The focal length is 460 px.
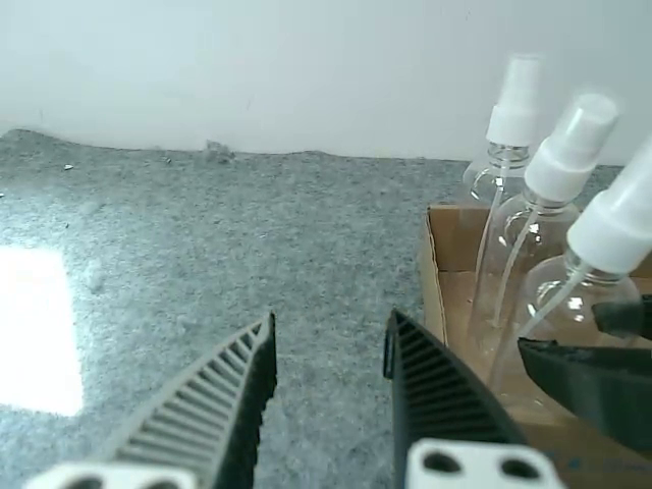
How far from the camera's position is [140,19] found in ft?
1.405

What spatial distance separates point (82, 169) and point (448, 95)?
0.372 meters

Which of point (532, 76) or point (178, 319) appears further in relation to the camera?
point (178, 319)

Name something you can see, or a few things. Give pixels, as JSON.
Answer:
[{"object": "box", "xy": [438, 265]}]

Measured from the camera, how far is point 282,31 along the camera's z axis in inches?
16.32

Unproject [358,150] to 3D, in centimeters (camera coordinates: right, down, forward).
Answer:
(3.5, -10.0, 47.4)

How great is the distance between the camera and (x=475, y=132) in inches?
17.44

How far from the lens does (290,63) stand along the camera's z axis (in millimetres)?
431

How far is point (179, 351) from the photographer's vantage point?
0.278 meters

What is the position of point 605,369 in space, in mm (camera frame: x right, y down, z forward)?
(81, 35, 132)

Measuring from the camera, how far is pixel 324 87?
44.0cm

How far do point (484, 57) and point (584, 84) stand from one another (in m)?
0.090

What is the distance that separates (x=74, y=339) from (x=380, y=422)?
0.643 feet

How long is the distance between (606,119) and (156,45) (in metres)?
0.408

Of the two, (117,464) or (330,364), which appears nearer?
(117,464)

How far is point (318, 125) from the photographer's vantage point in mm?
464

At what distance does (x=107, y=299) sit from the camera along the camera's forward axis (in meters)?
0.319

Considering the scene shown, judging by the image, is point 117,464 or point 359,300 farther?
point 359,300
